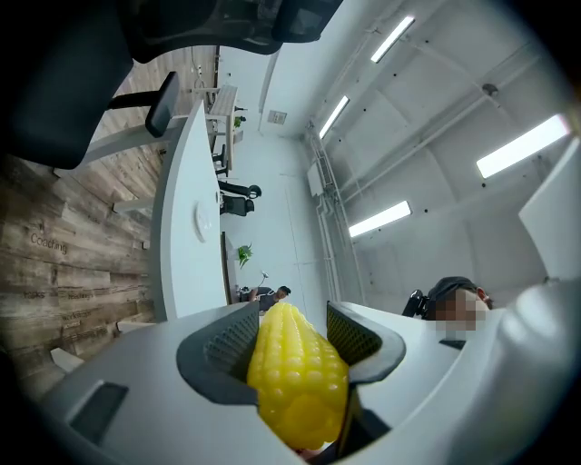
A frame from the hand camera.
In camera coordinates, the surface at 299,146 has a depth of 4.55 m.
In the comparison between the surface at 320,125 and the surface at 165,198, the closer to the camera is the surface at 165,198.
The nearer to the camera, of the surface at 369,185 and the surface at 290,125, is the surface at 369,185.
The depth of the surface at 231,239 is 2.96 m.
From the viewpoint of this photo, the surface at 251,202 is 2.91 m away.
